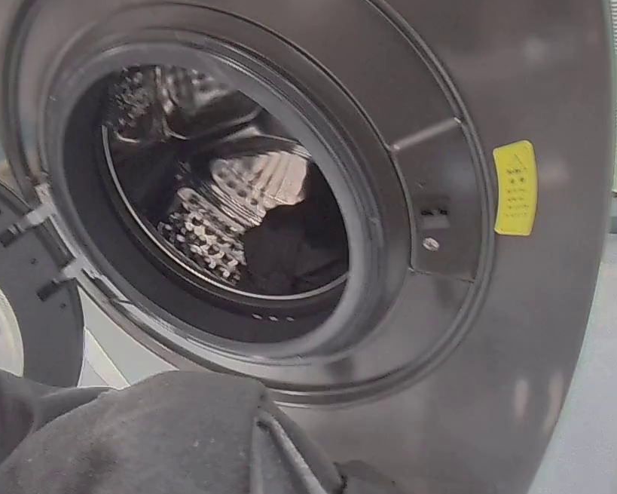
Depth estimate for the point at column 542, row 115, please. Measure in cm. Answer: It's 17.5 centimeters away.
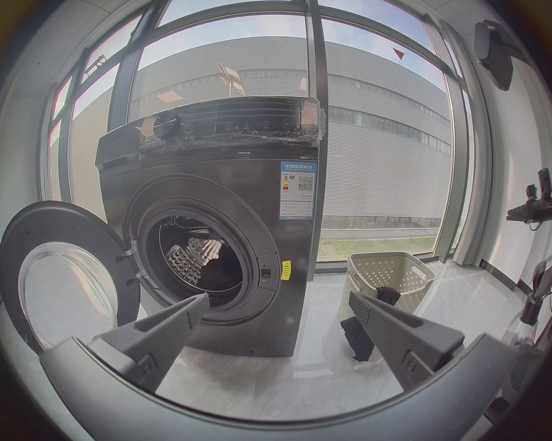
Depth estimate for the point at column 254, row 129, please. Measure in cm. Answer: It's 23.3 centimeters away.
